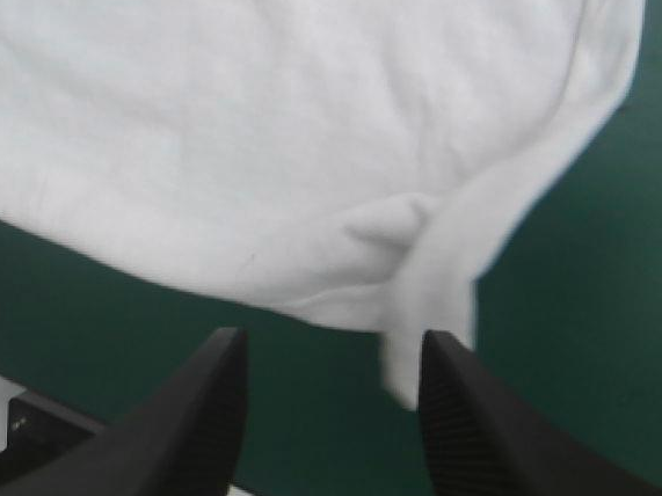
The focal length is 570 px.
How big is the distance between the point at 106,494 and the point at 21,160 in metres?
0.185

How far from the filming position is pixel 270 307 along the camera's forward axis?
19.9 centimetres

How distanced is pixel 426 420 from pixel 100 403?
0.180 metres

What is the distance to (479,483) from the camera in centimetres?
7.8

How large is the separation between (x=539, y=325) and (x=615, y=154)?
5.5cm

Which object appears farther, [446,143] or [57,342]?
[57,342]

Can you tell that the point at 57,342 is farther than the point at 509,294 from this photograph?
Yes

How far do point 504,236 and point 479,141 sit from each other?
29 millimetres

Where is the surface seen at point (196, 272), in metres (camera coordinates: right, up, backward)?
(-0.048, -0.009, -0.204)

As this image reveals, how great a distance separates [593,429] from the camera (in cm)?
18.2

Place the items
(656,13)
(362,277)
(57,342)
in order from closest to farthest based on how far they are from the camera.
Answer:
1. (656,13)
2. (362,277)
3. (57,342)

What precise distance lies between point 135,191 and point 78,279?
5.0 cm

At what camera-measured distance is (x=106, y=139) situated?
201 mm

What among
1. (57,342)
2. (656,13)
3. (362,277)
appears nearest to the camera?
(656,13)

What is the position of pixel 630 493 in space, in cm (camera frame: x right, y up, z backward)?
(3.4, -2.8, -6.8)

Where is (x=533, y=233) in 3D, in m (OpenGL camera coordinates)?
(0.059, 0.004, -0.168)

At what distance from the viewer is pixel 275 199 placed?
0.187 meters

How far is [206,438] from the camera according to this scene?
0.085 metres

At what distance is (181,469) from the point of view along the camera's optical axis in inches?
2.87

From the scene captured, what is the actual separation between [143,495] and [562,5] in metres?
0.147

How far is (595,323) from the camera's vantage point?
0.171 meters

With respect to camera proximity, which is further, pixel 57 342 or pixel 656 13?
pixel 57 342

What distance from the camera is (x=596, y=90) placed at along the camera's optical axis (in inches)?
5.99
